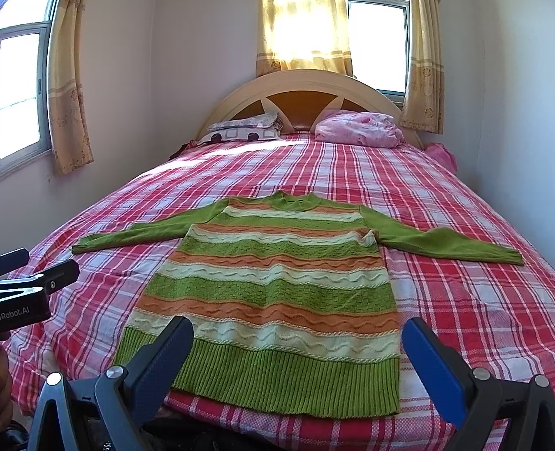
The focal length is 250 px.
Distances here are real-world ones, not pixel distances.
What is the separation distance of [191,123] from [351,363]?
7.784ft

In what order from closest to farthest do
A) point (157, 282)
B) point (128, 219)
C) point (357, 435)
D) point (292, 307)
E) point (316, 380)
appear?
point (357, 435), point (316, 380), point (292, 307), point (157, 282), point (128, 219)

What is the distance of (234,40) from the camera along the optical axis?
1734mm

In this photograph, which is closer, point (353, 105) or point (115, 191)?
point (115, 191)

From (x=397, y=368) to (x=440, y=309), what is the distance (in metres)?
0.13

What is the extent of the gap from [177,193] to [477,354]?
2.933 ft

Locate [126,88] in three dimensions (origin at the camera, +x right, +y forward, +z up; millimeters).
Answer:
(-1333, 1674, 1213)

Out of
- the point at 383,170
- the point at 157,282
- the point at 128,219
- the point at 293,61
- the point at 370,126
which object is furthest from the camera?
the point at 293,61

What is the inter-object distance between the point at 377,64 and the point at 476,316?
209.1cm

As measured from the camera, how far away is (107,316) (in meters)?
0.34

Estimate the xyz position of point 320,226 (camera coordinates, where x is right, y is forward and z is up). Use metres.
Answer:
(0.094, 0.548, -0.002)

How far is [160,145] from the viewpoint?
2.30m

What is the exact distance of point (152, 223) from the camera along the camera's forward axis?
0.64 meters

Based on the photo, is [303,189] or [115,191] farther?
[115,191]

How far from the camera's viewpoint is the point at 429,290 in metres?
0.34

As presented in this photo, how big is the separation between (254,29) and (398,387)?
2.37 m

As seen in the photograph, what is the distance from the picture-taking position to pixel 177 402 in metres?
0.23

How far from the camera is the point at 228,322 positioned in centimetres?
31.6

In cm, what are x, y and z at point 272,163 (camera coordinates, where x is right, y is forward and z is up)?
(-2.4, 110.9, 27.9)

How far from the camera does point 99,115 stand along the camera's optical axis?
1.46 meters

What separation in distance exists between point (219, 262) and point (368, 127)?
141.2cm

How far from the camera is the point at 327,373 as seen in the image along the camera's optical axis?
0.25 m

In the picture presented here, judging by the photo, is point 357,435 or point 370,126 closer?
point 357,435
